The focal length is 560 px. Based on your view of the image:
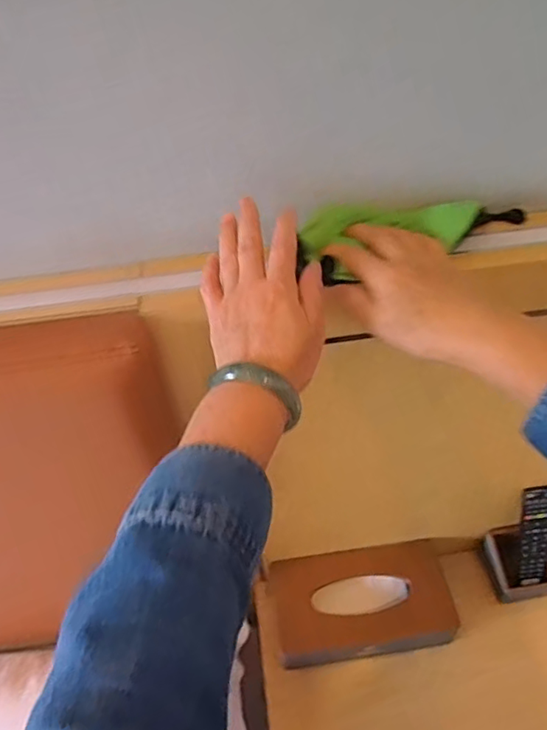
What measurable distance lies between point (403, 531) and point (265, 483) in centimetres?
51.9

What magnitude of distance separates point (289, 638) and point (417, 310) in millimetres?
549

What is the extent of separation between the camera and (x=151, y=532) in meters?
0.294

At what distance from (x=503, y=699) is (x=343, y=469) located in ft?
1.246

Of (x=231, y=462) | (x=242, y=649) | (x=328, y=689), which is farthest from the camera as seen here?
(x=242, y=649)

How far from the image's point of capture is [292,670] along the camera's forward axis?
2.407 ft

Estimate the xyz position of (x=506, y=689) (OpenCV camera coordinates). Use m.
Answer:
(0.311, 0.432, 0.747)

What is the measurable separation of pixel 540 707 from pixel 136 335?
719 mm

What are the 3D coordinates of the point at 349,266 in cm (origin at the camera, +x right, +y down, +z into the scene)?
(6.1, -7.8, 44.5)

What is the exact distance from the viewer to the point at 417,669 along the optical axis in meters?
0.750

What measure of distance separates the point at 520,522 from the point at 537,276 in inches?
16.86

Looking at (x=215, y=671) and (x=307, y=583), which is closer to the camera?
(x=215, y=671)

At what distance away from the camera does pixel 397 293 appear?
0.412 m

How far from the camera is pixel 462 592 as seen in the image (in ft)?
2.636

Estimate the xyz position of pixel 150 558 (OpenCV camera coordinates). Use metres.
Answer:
(-0.062, 0.097, 0.282)

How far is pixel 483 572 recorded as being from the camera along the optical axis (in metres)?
0.818

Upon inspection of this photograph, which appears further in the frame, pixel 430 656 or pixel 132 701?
pixel 430 656

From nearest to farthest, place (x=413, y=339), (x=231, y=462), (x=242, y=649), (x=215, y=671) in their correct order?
(x=215, y=671)
(x=231, y=462)
(x=413, y=339)
(x=242, y=649)

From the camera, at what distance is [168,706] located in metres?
0.236

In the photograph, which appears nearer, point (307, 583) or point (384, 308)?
point (384, 308)

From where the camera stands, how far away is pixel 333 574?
80.5 cm

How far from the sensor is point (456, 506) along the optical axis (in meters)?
0.763

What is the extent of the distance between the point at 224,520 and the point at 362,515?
1.667 ft
